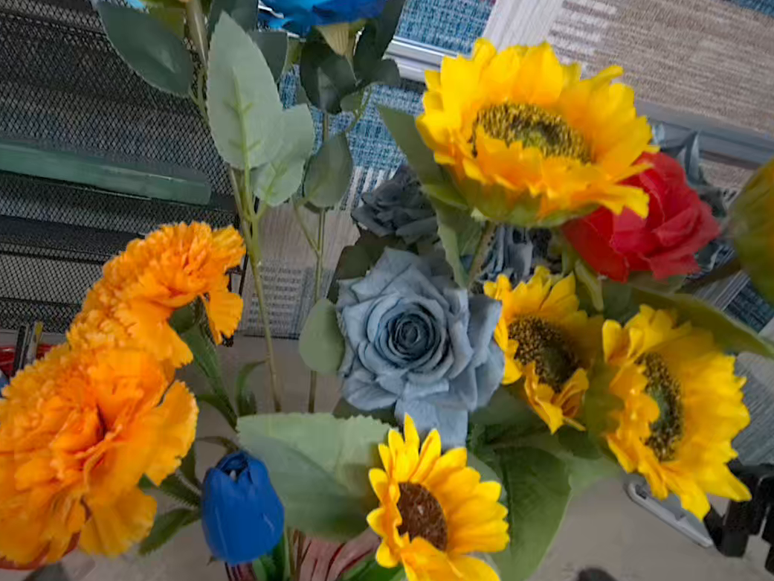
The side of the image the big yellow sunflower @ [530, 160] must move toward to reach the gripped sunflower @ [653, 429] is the right.
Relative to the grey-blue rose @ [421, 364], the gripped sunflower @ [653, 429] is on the right in the image.
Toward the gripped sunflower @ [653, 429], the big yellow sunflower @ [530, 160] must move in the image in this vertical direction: down.
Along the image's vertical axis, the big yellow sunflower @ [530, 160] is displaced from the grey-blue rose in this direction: up.
